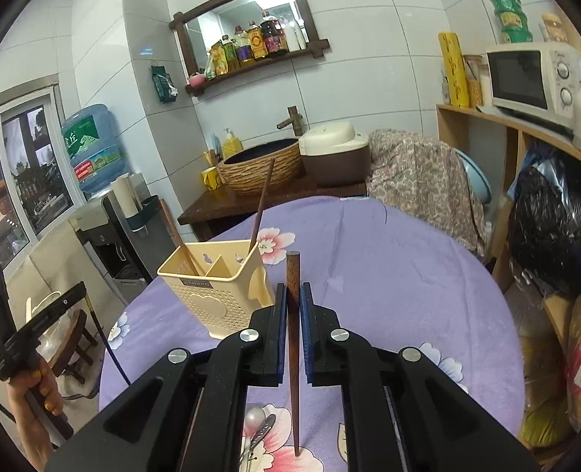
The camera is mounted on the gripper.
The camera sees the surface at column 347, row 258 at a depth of 0.434 metres.
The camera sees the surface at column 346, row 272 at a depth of 0.405 metres.
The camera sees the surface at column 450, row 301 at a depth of 0.282 metres.
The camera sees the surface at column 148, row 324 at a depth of 0.409 metres.
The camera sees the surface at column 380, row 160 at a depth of 0.761 metres.
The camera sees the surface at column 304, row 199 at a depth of 0.650 metres.
